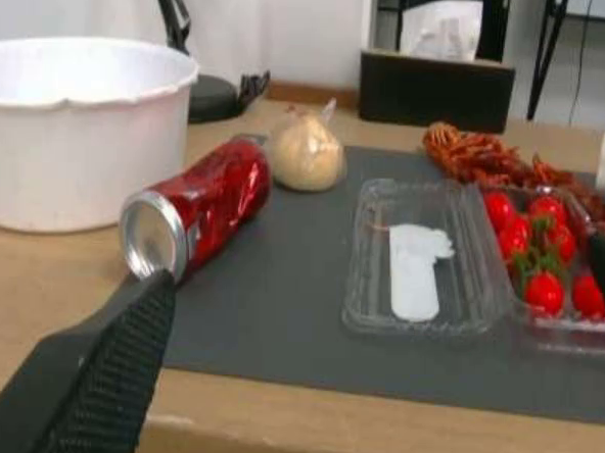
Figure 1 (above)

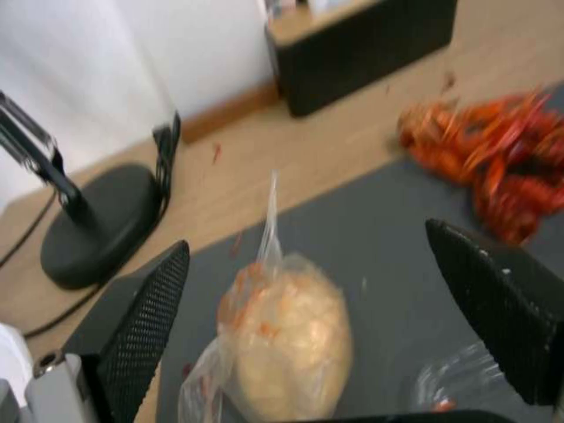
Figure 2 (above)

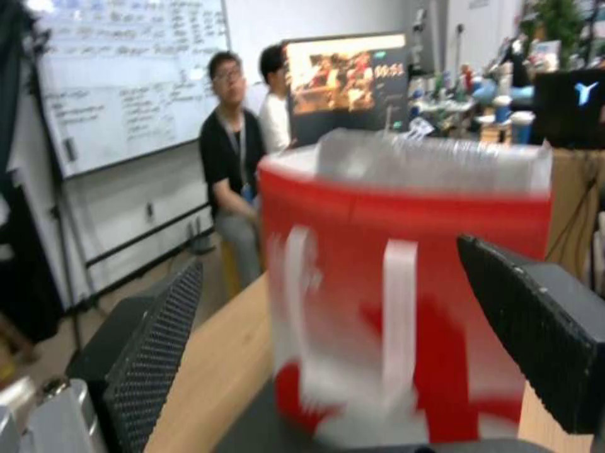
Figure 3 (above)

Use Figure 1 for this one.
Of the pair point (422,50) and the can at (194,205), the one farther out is point (422,50).
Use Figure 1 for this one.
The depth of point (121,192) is 437 mm.
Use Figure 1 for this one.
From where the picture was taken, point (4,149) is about 394 mm away.
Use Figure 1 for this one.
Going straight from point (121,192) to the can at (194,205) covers 110 mm.
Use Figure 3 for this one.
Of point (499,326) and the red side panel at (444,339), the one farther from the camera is the red side panel at (444,339).
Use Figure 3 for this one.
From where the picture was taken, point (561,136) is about 1407 mm away.
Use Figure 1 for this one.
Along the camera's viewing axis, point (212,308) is 354 mm out.
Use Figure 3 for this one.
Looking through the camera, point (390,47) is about 1427 mm away.
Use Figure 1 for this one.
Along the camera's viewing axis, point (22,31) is 941 mm out.
